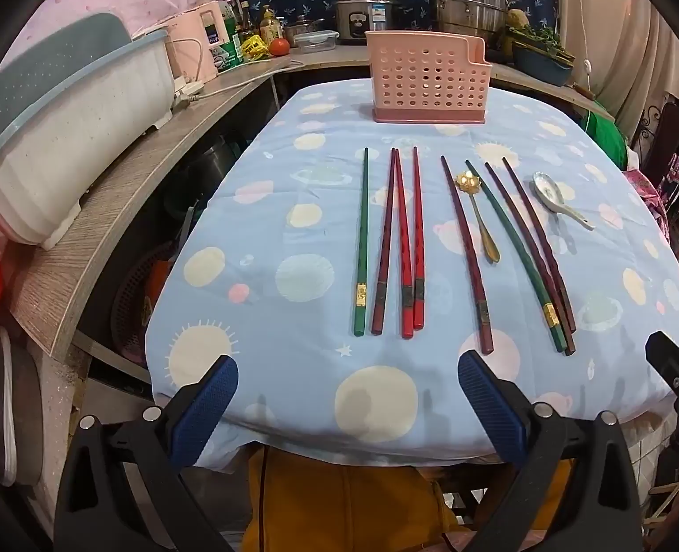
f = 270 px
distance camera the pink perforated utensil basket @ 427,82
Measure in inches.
11.9 inches
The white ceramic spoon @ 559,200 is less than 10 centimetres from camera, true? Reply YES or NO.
NO
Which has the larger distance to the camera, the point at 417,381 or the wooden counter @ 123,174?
The wooden counter @ 123,174
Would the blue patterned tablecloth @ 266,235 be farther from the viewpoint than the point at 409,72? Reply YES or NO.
NO
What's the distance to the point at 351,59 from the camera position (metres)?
0.551 metres
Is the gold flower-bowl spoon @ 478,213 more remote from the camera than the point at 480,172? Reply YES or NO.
NO
